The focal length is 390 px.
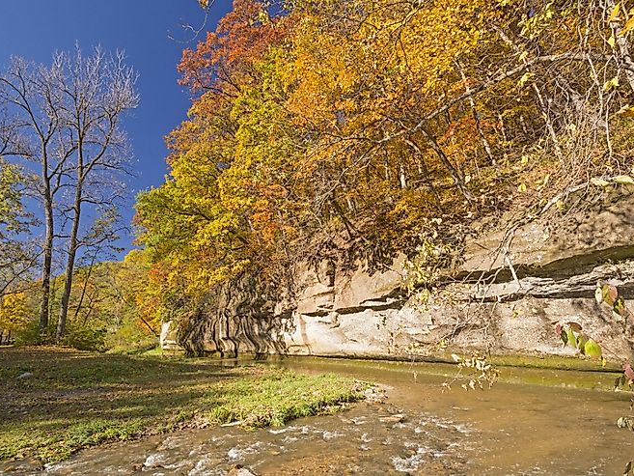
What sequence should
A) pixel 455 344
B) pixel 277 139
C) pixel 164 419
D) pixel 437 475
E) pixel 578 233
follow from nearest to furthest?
1. pixel 437 475
2. pixel 164 419
3. pixel 578 233
4. pixel 455 344
5. pixel 277 139

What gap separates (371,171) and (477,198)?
463 cm

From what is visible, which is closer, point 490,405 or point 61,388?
point 490,405

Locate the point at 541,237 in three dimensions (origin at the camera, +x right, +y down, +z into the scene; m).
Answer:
(4.24, -0.02, 7.63)

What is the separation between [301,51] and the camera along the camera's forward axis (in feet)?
34.5

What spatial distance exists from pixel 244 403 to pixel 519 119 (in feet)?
35.9

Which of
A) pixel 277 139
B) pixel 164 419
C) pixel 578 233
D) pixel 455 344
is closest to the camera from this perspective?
pixel 164 419

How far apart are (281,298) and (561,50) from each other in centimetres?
1141

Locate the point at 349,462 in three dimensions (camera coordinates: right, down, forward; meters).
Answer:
(0.34, 2.35, 4.17)

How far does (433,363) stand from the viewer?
9771 millimetres

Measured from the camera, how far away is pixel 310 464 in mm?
4113

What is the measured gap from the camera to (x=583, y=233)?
24.4 ft

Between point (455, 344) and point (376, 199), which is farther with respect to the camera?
point (376, 199)

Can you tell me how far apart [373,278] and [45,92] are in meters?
19.7

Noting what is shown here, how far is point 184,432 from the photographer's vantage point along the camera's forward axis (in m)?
5.32

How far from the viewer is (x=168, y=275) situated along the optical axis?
62.5 ft

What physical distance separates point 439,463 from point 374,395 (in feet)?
11.5

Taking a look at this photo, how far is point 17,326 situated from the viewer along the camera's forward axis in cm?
3250

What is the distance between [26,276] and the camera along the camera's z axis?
19293 millimetres

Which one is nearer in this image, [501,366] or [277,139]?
[501,366]

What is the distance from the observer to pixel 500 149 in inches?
411

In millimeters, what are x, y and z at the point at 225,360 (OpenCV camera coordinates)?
(-3844, 5114, 16359)

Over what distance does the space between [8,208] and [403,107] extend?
62.9 ft
